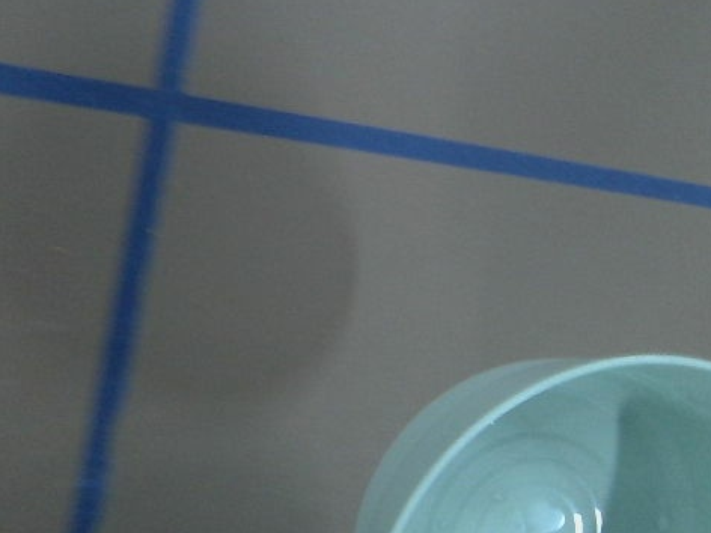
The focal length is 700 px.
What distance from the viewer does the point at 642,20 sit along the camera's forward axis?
29.4 cm

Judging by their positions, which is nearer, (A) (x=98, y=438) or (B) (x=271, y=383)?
(A) (x=98, y=438)

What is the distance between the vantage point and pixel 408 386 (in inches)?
11.00

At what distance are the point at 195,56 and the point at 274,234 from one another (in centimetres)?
6.7

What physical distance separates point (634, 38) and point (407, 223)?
0.413ft

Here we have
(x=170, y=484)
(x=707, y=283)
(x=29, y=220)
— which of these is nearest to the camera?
(x=29, y=220)

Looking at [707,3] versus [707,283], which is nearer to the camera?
[707,3]

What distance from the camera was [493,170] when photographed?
0.28 metres

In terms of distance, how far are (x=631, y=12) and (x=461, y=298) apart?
0.14 metres

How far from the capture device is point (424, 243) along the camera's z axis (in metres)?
0.27

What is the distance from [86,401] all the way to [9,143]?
0.296ft

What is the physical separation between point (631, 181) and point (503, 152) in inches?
2.52

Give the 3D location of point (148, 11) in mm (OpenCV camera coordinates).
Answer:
(-69, -85, 227)

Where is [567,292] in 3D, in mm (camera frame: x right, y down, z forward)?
(89, 11, 300)

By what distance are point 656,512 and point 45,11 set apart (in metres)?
0.24

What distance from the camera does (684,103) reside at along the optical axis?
1.013 feet

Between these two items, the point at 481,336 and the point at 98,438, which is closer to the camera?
the point at 98,438

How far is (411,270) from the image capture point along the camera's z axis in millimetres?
272

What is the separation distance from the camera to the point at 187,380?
0.817ft

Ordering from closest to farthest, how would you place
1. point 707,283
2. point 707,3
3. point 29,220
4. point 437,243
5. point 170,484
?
point 29,220 → point 170,484 → point 437,243 → point 707,3 → point 707,283

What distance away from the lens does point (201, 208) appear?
239 millimetres

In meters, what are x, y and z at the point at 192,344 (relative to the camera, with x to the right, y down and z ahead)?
(-0.059, 0.028, 0.248)

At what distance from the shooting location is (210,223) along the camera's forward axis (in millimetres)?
240
